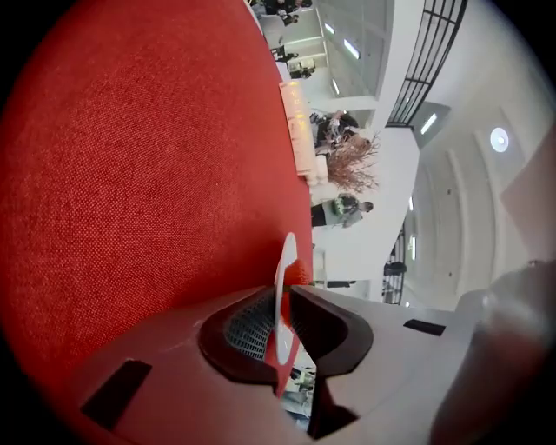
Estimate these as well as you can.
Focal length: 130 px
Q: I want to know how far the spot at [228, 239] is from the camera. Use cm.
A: 8.5 cm
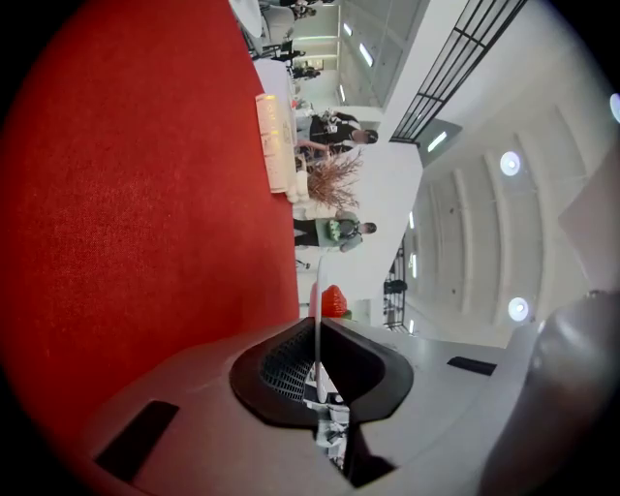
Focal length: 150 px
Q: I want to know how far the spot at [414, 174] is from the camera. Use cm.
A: 314.9 cm
